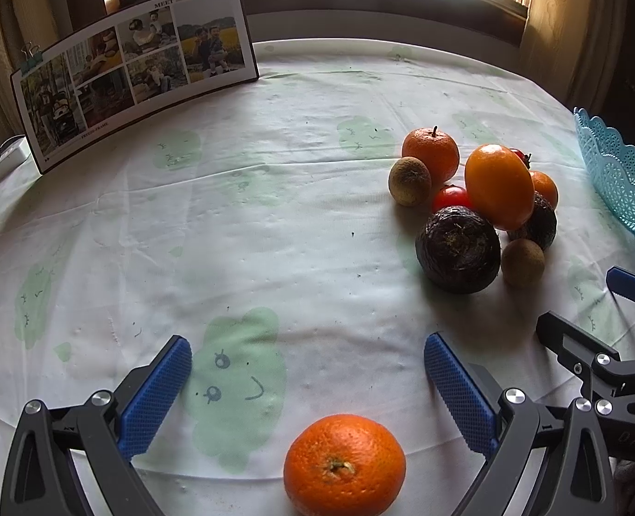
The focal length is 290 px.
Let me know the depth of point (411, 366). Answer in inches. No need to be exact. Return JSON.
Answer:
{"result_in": 4}
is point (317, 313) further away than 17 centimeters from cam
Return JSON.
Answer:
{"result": false}
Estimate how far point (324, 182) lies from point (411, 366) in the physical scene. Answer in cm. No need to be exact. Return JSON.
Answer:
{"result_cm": 12}
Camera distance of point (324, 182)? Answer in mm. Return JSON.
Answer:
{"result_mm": 174}
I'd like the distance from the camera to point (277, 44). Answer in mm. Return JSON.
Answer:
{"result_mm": 326}
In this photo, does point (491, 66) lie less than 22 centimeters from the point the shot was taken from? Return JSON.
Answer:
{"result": false}
